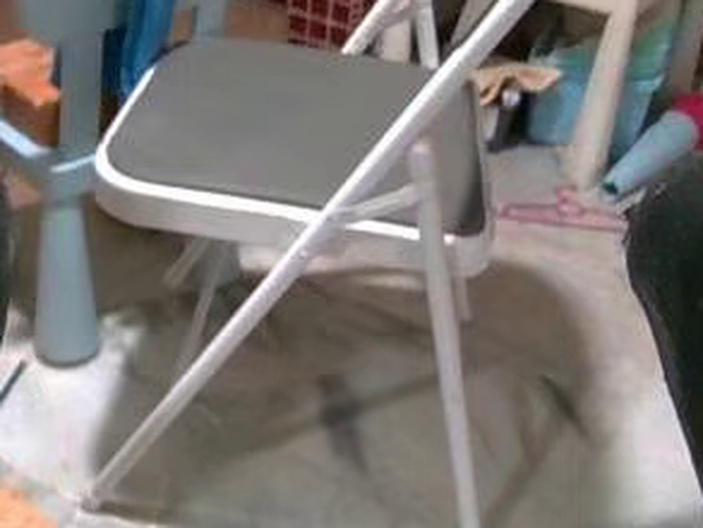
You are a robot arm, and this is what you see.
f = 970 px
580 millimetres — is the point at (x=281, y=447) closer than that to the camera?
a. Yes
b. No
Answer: b.
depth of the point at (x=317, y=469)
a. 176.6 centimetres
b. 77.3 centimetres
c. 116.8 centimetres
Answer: c.
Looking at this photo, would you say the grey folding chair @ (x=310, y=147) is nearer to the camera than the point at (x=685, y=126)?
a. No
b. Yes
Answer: b.
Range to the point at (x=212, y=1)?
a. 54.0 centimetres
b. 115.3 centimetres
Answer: b.
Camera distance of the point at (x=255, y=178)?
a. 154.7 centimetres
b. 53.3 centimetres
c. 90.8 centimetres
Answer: c.
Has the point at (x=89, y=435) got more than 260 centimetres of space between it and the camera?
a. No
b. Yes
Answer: a.
